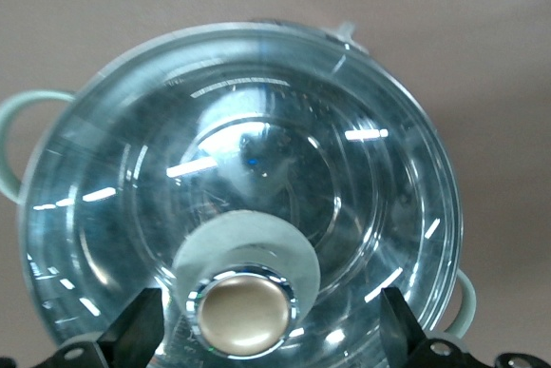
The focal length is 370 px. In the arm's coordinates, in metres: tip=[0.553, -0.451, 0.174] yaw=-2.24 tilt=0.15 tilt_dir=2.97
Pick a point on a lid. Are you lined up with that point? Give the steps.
Lid: at (272, 119)
Going straight down, the gripper lands at: (272, 295)
Error right in the image: about 0.003 m
Error up in the image: about 0.065 m
Image right, in the arm's axes = (cos(yaw), sin(yaw)) = (cos(-2.24), sin(-2.24)) = (-0.620, -0.784)
Image up, in the arm's axes = (-sin(yaw), cos(yaw)) = (0.784, -0.620)
Move = error right * image right + error up * image up = 0.003 * (-0.620, -0.784) + 0.065 * (0.784, -0.620) = (0.049, -0.043) m
New position = tip + move = (0.553, -0.451) + (0.049, -0.043) = (0.602, -0.494) m
Length of the move = sqrt(0.049^2 + (-0.043)^2) = 0.065 m
Lined up (within 0.02 m)? 0.065 >= 0.02, so no
